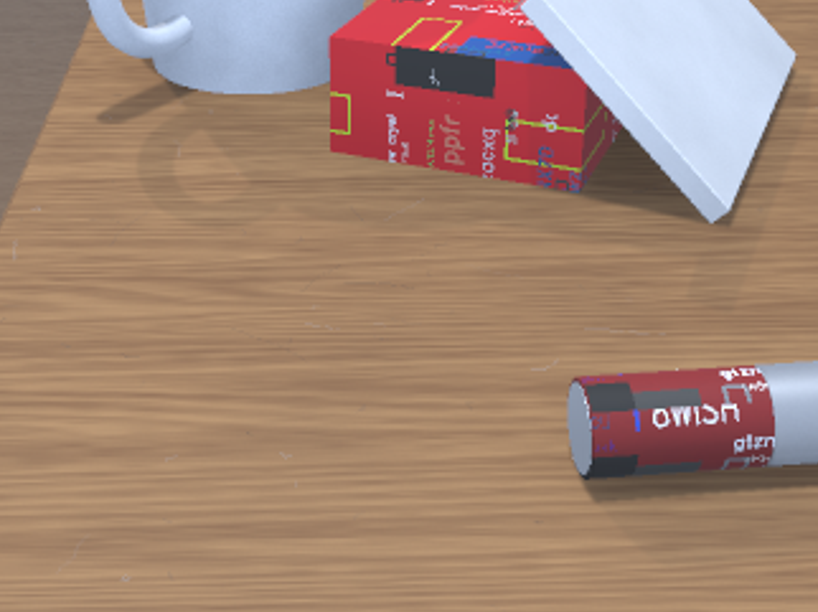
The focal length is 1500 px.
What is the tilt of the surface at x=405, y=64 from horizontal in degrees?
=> 90
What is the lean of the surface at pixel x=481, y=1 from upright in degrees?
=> 90
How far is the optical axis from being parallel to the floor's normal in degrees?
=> 60
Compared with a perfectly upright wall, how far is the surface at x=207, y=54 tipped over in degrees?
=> 6
